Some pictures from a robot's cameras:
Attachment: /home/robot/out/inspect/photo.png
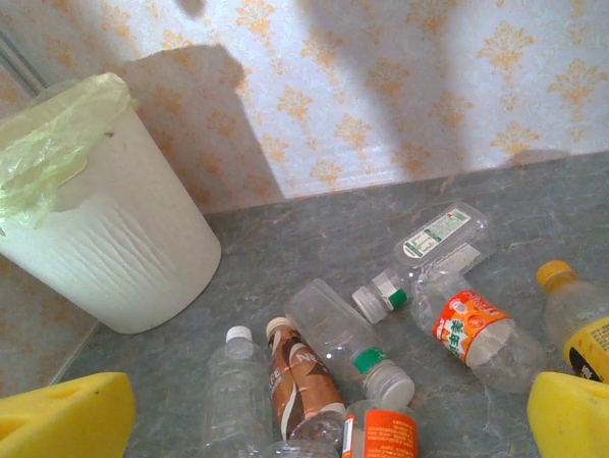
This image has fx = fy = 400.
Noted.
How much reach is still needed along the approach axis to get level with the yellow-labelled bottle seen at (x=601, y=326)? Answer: 162 mm
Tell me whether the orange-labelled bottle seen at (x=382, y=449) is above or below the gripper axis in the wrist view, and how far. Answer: 188 mm down
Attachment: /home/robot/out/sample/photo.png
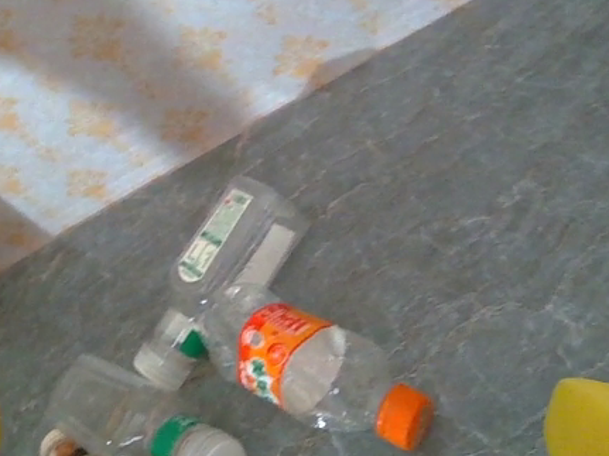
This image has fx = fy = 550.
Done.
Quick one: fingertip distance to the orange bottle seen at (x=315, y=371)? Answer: 224 mm
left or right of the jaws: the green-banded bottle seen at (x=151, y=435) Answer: left
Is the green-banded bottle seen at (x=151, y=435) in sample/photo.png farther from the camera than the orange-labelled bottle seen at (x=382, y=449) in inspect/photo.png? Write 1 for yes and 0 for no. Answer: 1
